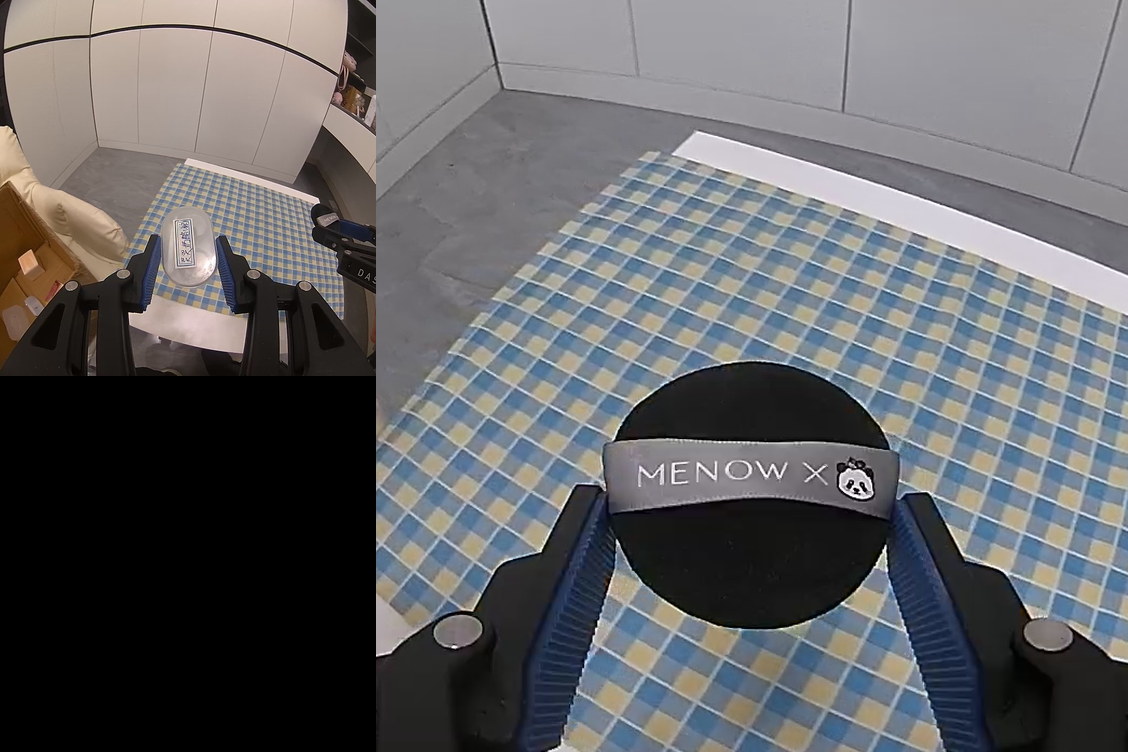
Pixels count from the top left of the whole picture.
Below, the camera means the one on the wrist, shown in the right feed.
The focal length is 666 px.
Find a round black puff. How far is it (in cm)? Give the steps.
Position in the image: (752, 528)
Endpoints: (608, 495), (895, 495)
Span in the image = 895 − 608 = 287 px
True span ≈ 5.0 cm
Depth = focal length × true span ÷ span in the image = 666 × 5.0 ÷ 287 = 11.6 cm
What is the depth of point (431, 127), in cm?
138.2
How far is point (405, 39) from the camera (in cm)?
120.9
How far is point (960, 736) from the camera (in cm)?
6.8
